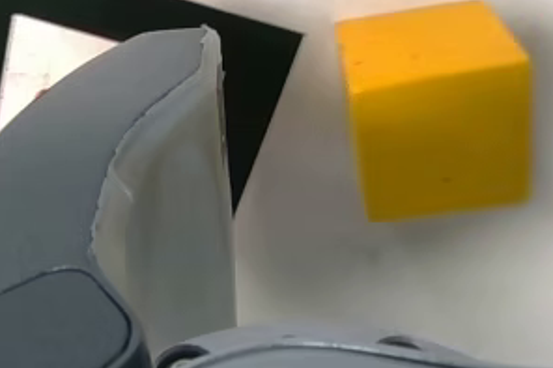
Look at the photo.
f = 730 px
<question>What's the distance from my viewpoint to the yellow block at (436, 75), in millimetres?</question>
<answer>Its depth is about 164 mm.</answer>
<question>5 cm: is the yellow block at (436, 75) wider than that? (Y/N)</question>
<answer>N</answer>
